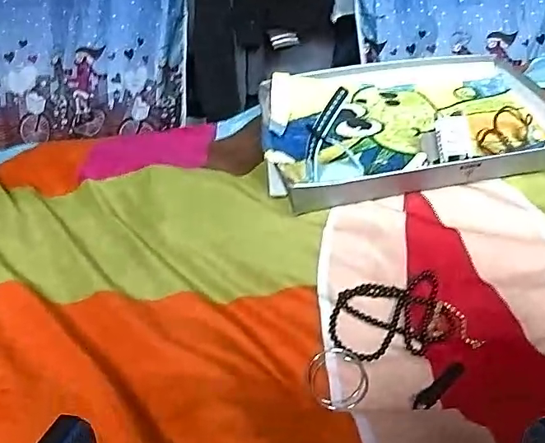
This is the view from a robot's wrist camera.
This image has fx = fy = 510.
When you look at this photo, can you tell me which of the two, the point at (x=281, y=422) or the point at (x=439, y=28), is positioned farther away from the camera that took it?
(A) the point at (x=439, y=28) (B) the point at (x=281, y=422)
(A)
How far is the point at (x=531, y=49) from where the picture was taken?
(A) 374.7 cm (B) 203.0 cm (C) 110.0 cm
(C)
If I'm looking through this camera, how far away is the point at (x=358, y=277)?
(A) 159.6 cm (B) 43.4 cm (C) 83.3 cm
(B)
